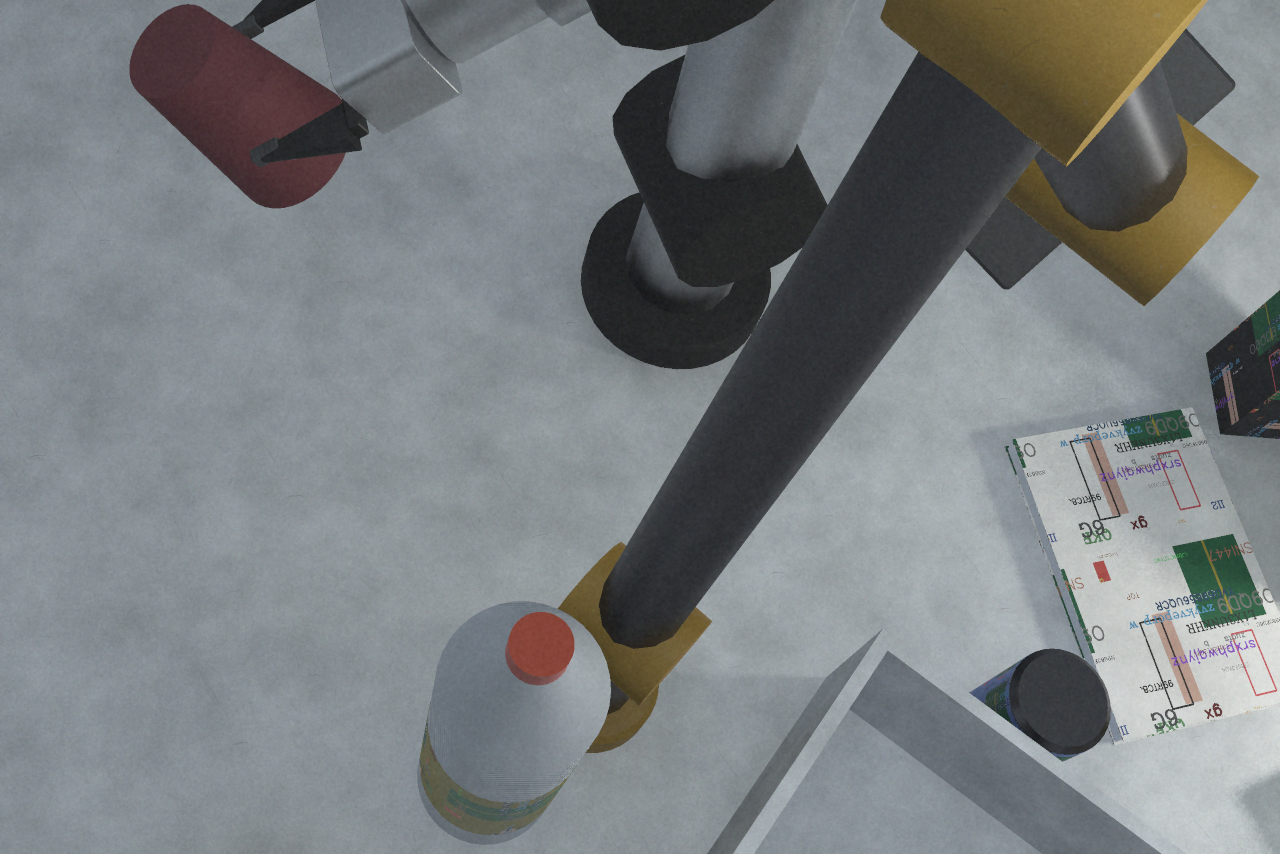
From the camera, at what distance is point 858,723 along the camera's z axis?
0.99 meters

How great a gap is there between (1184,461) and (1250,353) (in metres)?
0.10

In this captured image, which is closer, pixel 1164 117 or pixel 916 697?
pixel 1164 117

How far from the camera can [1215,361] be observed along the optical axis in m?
1.15

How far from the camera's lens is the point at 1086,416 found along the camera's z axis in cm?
112.5

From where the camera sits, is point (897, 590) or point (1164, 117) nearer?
point (1164, 117)

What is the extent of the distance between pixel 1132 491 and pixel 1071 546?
0.07 m

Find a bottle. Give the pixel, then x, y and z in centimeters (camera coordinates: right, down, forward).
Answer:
(509,719), at (-6.1, 13.7, 68.5)

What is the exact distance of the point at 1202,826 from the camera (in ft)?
3.30

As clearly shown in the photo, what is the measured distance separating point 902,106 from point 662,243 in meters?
0.51

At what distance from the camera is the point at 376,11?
2.154 ft

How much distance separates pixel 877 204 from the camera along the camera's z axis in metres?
0.47

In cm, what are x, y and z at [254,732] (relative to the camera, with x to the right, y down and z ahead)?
(-24.3, 19.3, 92.1)

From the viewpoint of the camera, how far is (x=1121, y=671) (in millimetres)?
1027

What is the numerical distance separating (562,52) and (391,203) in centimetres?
20.1

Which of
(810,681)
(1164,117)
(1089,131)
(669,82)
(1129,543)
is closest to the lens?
(1089,131)

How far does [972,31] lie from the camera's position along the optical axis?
1.308 feet

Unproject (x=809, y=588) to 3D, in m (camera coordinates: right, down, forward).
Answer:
(0.119, 0.114, 1.027)
